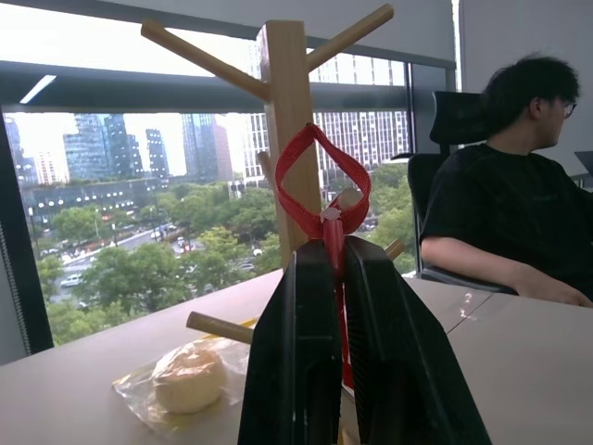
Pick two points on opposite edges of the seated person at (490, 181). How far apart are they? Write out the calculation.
Real size ≈ 36.5 cm
Edge pixels: (433, 181), (573, 181)
Size in the image = 573 - 433 = 140 px
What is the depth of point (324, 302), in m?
0.067
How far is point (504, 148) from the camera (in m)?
0.939
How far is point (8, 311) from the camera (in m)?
0.697
